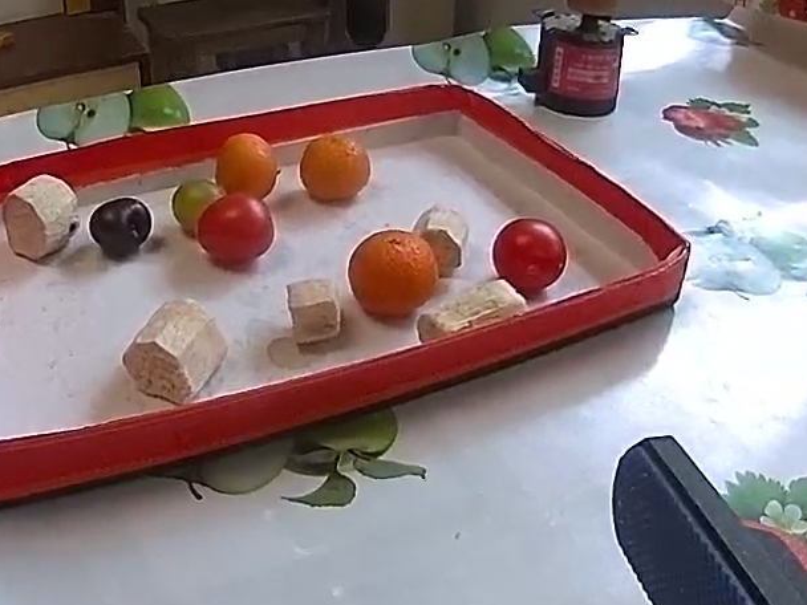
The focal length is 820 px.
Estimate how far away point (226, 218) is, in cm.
36.0
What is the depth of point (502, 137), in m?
0.45
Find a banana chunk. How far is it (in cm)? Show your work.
Pixel: (178, 349)
Edges: (143, 392), (209, 313)
Size in the image = √((209 − 143)² + (392 − 313)²) = 103 px
Real size ≈ 3.8 cm
Depth = focal length × real size / size in the image = 820 × 3.8 / 103 = 30.3 cm
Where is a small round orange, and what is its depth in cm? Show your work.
Pixel: (392, 271)
Edges: (348, 275), (438, 275)
Size in the image = 438 − 348 = 90 px
Real size ≈ 3.6 cm
Depth = focal length × real size / size in the image = 820 × 3.6 / 90 = 32.8 cm
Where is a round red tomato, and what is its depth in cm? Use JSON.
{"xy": [524, 252], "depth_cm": 33.3}
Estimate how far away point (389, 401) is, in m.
0.29
